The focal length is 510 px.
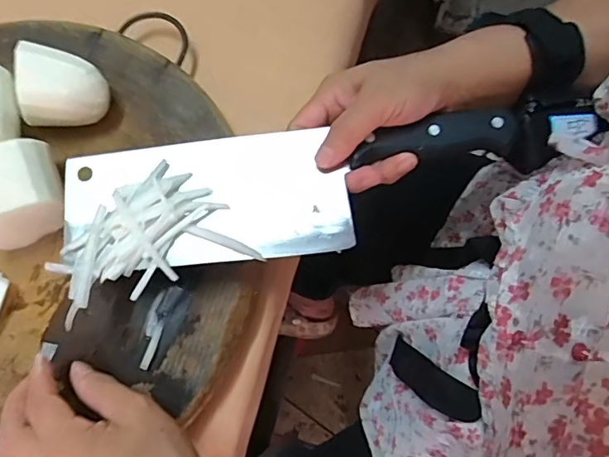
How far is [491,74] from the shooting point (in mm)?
338

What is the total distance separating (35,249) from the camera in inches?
14.42

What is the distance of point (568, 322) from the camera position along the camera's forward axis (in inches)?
10.69

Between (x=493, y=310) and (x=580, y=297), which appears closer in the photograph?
(x=580, y=297)

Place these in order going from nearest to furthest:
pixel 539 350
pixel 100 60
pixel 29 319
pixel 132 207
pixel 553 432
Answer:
pixel 553 432 → pixel 539 350 → pixel 132 207 → pixel 29 319 → pixel 100 60

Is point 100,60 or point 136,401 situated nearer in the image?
point 136,401

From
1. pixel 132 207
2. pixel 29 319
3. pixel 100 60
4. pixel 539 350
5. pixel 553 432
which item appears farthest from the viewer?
pixel 100 60

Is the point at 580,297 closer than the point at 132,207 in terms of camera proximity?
Yes

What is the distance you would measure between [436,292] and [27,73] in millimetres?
347

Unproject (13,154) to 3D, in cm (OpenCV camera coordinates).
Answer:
(-18.7, -4.8, 32.7)

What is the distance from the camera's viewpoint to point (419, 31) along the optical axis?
124.8cm

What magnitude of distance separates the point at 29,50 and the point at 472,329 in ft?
1.19

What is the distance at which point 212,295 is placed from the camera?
35.5 centimetres

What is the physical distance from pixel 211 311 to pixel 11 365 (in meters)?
0.14

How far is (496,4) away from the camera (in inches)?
40.26

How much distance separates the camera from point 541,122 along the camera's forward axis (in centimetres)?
34.0

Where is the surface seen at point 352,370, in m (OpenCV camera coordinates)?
(0.101, 0.296, 1.061)

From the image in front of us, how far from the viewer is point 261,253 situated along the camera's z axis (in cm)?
31.6

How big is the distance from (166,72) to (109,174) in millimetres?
113

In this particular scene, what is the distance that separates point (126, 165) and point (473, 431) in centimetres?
30.3

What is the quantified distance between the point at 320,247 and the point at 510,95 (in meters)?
0.17

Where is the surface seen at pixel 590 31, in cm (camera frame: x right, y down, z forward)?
(19.0, -13.0, 33.7)

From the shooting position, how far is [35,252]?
1.200ft
